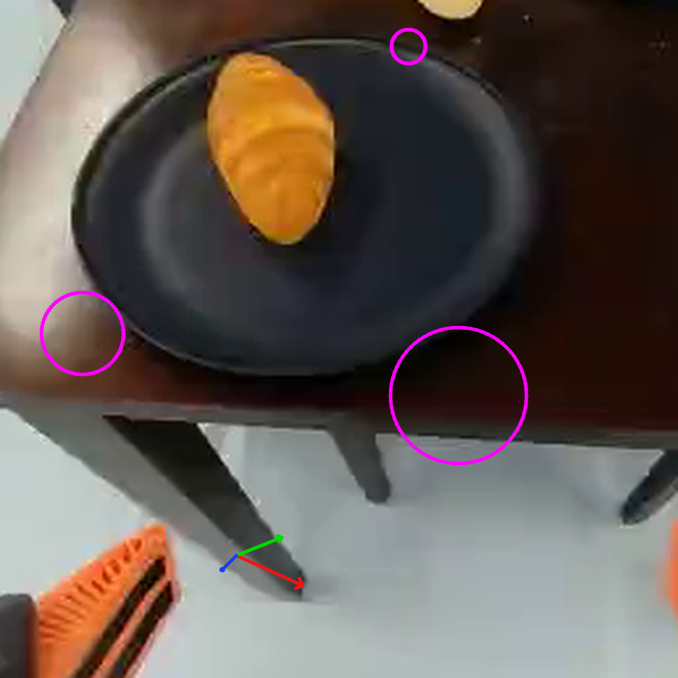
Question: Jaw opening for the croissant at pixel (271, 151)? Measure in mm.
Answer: 65 mm

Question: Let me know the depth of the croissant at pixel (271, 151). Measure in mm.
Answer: 318 mm

